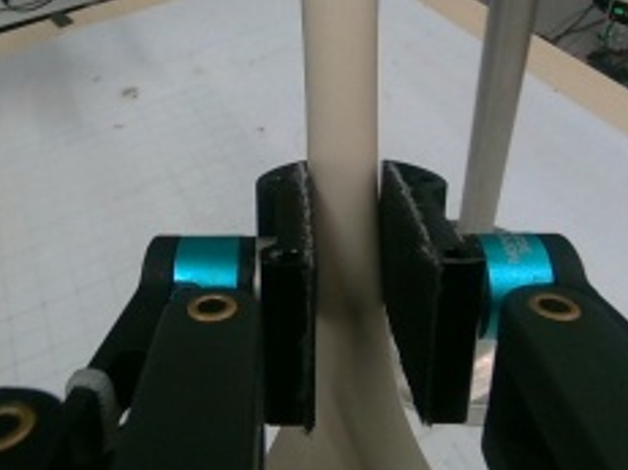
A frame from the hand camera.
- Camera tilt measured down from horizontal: 47 degrees
